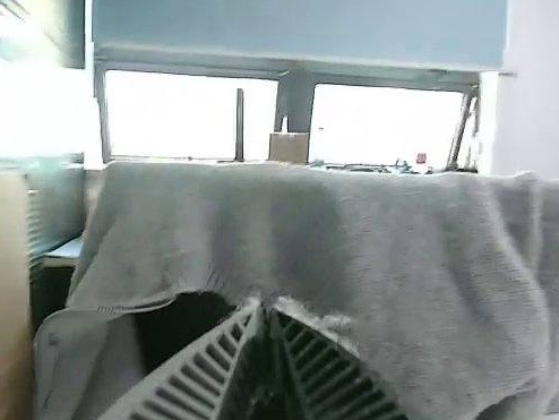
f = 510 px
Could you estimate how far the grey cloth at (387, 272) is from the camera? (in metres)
0.374 m.
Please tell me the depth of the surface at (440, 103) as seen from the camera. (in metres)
2.660 m.
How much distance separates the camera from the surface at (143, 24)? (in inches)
90.9 in.
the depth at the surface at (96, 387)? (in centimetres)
45.6 cm.
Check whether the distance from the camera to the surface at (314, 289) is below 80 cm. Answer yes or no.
Yes.
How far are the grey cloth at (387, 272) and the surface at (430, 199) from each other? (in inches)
2.5 in.
